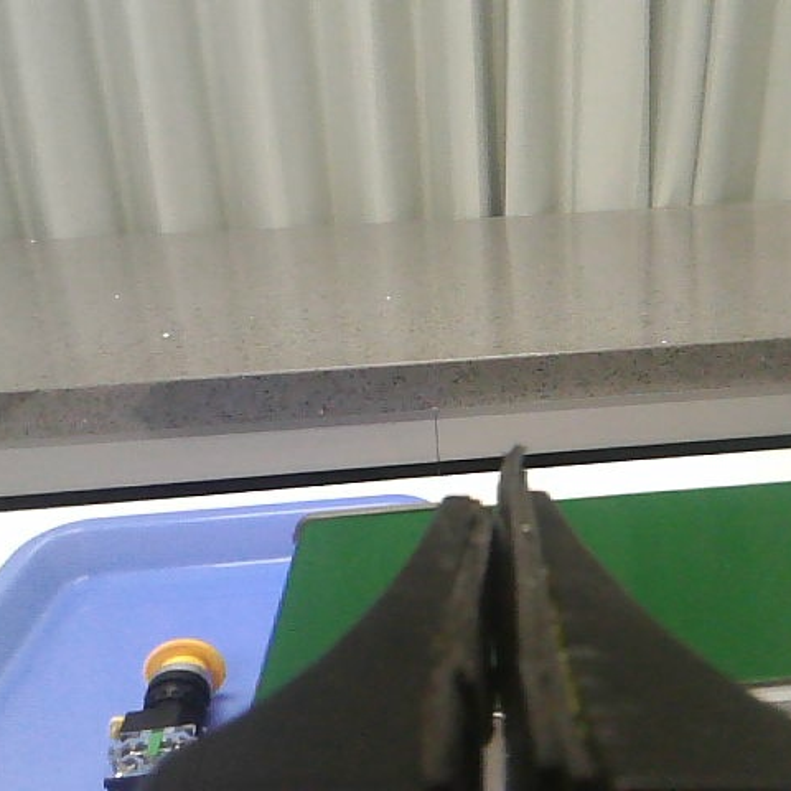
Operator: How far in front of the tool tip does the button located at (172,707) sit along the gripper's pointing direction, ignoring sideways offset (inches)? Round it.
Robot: 8
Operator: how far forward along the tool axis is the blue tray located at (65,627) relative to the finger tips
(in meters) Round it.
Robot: 0.29
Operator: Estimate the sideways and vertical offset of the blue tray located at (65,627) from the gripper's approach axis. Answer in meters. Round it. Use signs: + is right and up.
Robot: -0.24, -0.24
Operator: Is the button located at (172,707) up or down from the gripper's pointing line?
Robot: down
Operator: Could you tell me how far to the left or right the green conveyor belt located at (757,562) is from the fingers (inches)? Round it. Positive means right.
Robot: 5
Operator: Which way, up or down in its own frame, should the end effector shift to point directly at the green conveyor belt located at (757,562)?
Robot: down
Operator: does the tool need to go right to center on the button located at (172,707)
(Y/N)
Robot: N
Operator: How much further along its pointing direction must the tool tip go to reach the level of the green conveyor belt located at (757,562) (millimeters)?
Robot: 229
